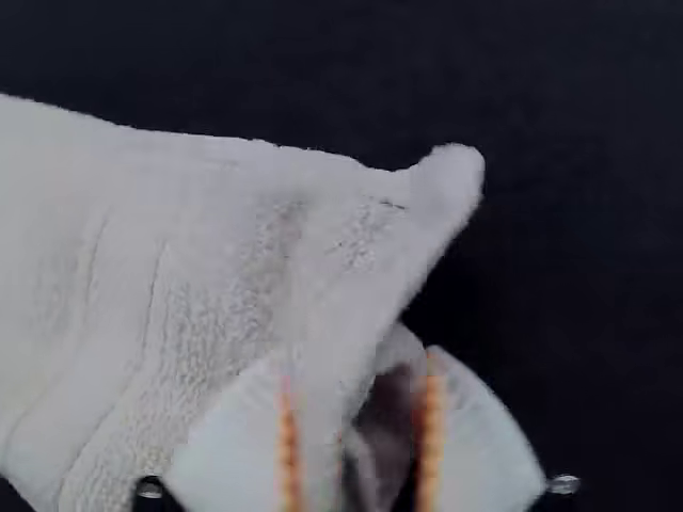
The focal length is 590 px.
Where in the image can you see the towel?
(161, 278)

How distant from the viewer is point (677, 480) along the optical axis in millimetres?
102
